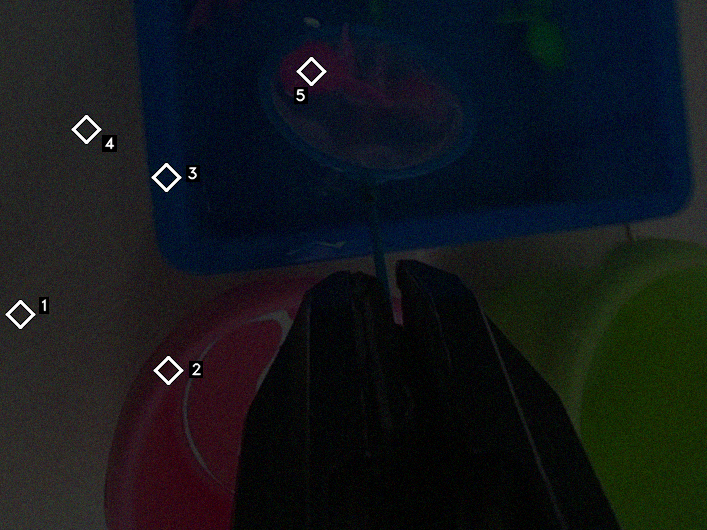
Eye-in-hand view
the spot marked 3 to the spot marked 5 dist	0.060 metres
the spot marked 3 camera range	0.172 metres
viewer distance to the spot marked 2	0.151 metres
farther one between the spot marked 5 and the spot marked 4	The spot marked 4
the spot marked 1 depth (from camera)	0.204 metres
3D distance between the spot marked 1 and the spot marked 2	0.094 metres
